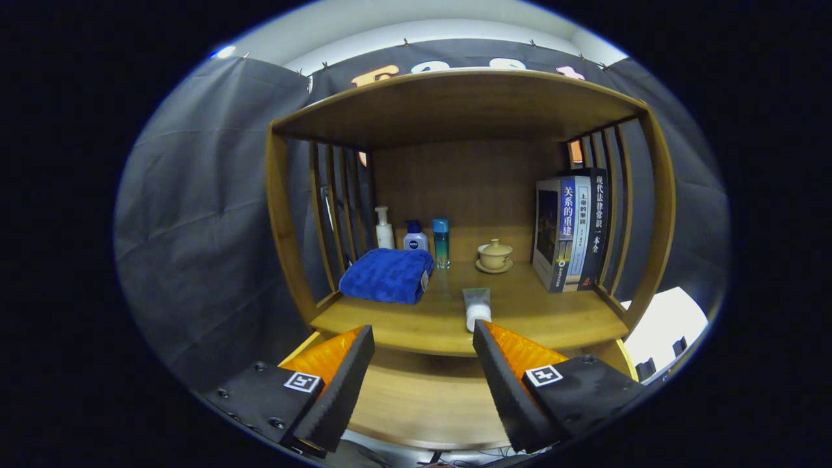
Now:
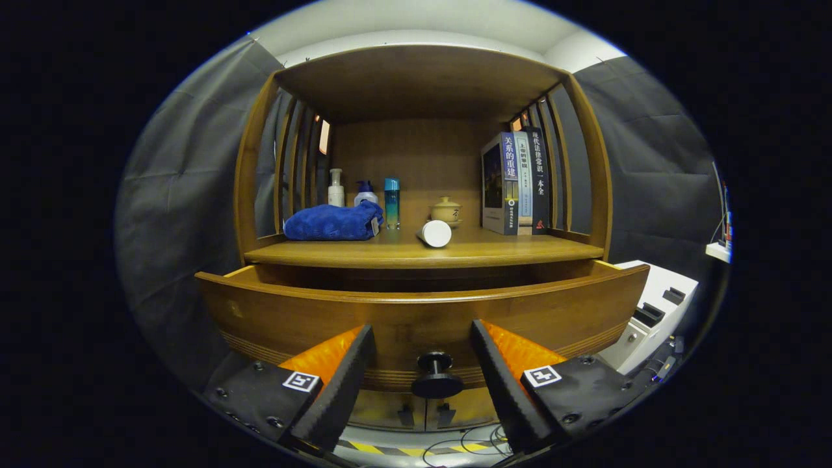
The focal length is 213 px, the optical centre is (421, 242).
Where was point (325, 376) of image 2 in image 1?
on the gripper
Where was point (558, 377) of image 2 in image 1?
on the gripper
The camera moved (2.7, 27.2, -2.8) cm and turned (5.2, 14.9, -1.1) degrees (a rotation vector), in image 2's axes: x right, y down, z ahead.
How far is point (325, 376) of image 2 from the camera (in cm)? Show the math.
In image 1: it moves with the camera, so can't triangulate
Estimated depth: about 7.6 cm
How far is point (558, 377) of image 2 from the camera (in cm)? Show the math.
In image 1: it moves with the camera, so can't triangulate
Estimated depth: about 5.7 cm
